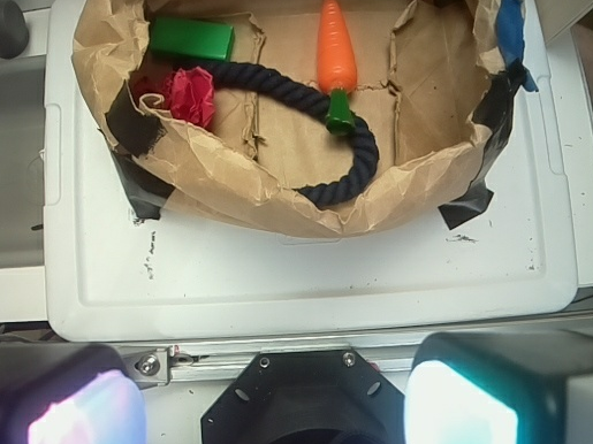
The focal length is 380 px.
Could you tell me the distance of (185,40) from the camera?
279mm

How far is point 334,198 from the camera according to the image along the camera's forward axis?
272mm

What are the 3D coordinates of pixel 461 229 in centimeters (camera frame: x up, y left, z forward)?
(-0.5, -12.2, 29.0)

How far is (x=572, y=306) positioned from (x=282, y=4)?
1.076 feet

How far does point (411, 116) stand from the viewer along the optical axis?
0.965 feet

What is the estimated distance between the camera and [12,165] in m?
0.300

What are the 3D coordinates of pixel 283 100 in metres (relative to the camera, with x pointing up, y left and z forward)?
(0.090, 0.009, 0.285)

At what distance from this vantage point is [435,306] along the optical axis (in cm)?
28.1

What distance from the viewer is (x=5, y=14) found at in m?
0.280

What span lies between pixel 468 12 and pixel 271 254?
237 millimetres

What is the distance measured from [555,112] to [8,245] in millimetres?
458

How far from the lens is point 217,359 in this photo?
27.0 cm

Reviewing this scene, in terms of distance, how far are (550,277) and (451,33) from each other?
201 millimetres

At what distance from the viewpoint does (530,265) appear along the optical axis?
29.0 centimetres

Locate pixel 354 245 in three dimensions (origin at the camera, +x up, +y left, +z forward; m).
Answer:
(-0.017, -0.042, 0.284)

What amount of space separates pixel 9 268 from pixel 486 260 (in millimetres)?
371

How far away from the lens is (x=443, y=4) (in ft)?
0.995

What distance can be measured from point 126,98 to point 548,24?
12.94 inches
